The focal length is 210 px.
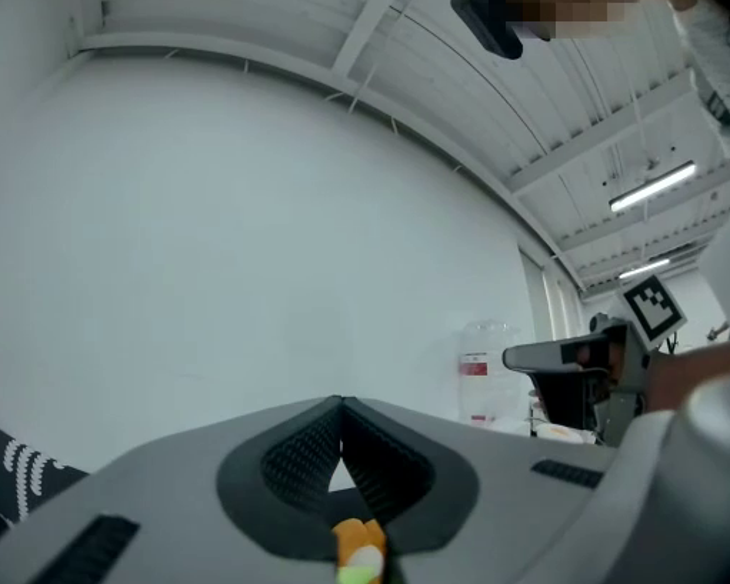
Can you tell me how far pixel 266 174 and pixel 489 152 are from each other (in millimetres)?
1959

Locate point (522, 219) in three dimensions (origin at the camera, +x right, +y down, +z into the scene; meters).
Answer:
(2.005, -0.915, 2.395)

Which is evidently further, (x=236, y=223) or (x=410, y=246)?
(x=410, y=246)

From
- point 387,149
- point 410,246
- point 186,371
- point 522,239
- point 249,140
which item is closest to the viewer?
point 186,371

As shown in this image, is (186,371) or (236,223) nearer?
(186,371)

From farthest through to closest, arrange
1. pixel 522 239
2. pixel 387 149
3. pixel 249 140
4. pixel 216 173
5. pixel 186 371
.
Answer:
pixel 522 239 > pixel 387 149 > pixel 249 140 > pixel 216 173 > pixel 186 371

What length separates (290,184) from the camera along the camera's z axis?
0.803 m

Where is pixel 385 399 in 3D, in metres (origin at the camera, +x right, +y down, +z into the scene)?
(0.082, 0.405, 0.768)

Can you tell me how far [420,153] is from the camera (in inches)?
58.69

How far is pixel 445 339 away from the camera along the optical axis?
1.029 metres

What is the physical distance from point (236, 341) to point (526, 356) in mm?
658

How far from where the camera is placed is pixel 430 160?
153.6 cm

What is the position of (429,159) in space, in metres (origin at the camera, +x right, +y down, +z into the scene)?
(0.522, -1.038, 1.531)

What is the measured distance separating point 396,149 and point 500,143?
3.550 feet

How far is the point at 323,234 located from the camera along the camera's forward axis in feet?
2.690

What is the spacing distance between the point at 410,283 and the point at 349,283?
0.326 metres

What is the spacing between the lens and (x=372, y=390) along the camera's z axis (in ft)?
2.467

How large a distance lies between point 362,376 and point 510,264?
69.98 inches

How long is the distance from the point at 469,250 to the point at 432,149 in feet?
3.184

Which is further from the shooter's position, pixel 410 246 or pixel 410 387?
pixel 410 246

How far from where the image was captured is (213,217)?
0.604 metres

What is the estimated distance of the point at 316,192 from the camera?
0.861m

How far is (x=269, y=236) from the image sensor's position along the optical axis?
698 millimetres
